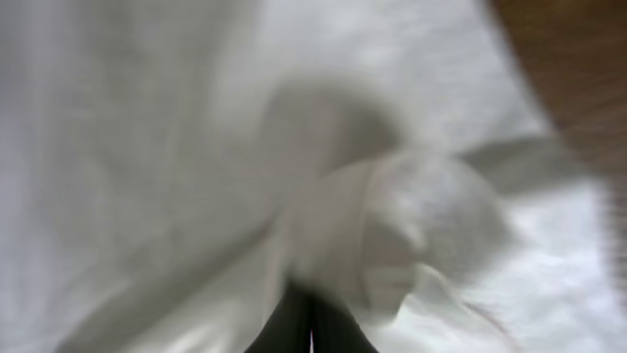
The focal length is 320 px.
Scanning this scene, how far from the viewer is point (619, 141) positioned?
0.081m

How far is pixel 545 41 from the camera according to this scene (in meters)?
0.084

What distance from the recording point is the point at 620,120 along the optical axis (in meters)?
0.080

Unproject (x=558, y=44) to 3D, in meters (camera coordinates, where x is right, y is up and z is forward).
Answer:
(0.065, 0.034, 0.082)

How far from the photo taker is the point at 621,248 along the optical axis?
0.085 metres

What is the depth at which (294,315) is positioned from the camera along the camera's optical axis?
0.222 ft

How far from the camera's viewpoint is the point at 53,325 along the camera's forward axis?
13.3cm

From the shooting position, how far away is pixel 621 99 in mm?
79

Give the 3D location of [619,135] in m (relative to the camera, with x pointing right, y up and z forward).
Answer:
(0.079, 0.010, 0.081)

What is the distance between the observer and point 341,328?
0.204ft

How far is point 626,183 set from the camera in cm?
8.2
